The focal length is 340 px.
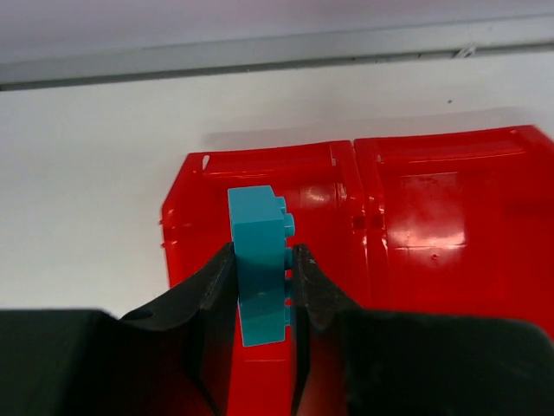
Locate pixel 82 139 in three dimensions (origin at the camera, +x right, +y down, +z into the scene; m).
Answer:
(-0.165, -0.063, 0.289)

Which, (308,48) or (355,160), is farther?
(308,48)

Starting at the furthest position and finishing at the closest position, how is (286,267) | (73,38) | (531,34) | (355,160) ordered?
1. (73,38)
2. (531,34)
3. (355,160)
4. (286,267)

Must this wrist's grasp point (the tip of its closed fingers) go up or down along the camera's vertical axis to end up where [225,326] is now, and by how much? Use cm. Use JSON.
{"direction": "down", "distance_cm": 2.0}

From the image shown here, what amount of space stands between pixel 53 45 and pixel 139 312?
1.016ft

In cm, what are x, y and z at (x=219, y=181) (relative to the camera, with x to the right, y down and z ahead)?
(-3.7, -2.2, 23.0)

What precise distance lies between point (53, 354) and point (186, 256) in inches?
7.20

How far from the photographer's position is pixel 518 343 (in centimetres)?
3.2

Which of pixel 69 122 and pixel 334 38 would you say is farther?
pixel 69 122

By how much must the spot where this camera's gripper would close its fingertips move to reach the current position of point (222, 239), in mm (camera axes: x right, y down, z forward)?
(-32, 2, 98)

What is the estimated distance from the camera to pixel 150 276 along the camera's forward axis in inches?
11.17

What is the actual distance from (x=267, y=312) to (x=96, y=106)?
249mm

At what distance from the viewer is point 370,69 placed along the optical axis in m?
0.259

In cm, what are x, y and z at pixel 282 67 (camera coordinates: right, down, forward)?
(0.7, -11.7, 27.0)

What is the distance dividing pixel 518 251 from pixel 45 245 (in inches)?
14.63

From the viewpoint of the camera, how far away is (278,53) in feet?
0.886

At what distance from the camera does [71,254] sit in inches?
11.50

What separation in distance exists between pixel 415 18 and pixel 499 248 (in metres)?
0.182

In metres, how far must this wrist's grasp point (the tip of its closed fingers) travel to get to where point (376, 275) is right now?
0.074

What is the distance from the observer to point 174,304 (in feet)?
0.268

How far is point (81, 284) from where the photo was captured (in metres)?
0.291

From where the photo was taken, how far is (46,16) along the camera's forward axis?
0.876 feet

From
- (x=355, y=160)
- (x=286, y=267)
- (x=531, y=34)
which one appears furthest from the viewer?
(x=531, y=34)

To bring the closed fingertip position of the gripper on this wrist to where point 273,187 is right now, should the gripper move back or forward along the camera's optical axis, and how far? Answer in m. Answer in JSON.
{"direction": "forward", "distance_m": 0.090}

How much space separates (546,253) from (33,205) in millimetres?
387

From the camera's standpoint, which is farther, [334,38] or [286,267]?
[334,38]

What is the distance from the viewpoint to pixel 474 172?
0.242 m
